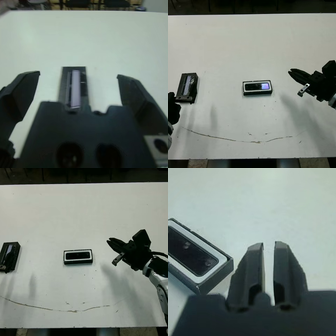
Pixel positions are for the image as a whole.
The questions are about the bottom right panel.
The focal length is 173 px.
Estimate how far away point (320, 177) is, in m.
0.425
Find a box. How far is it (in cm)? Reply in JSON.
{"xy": [169, 270], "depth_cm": 19.2}
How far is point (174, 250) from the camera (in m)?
0.194
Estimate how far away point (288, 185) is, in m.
0.378
